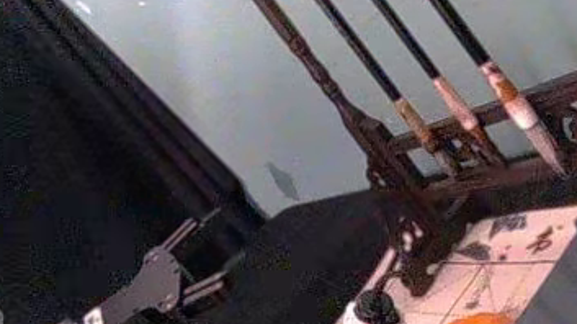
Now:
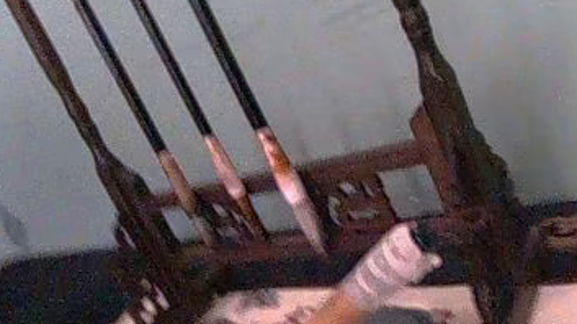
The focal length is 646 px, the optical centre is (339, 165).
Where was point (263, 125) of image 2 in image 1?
[486, 58]
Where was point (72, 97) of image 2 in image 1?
[312, 61]
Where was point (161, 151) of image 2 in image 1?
[395, 98]
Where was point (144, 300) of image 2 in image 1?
[403, 233]
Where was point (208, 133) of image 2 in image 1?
[435, 74]
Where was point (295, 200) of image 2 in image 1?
[527, 125]
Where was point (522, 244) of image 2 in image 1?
out of view
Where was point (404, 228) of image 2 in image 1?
moved
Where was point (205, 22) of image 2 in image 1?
out of view
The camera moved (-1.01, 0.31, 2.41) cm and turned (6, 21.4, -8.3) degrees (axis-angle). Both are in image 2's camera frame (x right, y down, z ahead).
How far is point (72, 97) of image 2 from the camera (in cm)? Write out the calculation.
In image 1: (312, 61)
Lens distortion: small
Without the rotation = (312, 61) rotated by (-6, -21.4, 8.3) degrees = (69, 103)
Disparity in y = 103 - 97 = 6 px, too small to triangulate
Depth by eye: about 41.9 cm
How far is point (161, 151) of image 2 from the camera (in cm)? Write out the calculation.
In image 1: (395, 98)
Lens distortion: small
Without the rotation = (395, 98) rotated by (-6, -21.4, 8.3) degrees = (154, 156)
Disparity in x = 154 - 161 = -7 px, too small to triangulate
Depth by eye: about 38.8 cm
